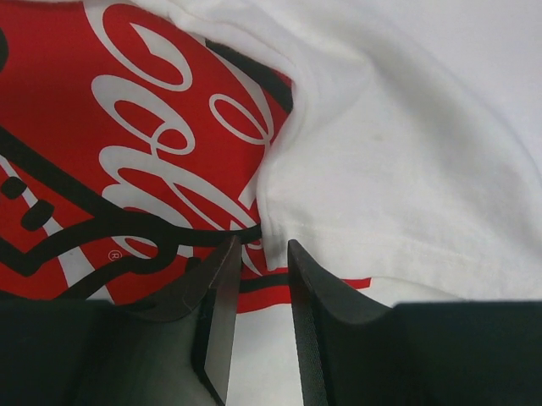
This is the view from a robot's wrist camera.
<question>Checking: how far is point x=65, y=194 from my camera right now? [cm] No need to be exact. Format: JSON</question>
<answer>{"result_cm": 12}</answer>
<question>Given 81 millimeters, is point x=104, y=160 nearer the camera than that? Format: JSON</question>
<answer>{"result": false}</answer>
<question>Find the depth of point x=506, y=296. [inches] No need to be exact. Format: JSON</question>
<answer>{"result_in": 8}</answer>
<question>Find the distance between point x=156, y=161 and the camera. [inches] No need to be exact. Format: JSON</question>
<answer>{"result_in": 5}</answer>
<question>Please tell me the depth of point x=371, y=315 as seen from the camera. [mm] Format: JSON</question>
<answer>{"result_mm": 67}</answer>
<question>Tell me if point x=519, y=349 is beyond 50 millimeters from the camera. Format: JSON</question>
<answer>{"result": false}</answer>
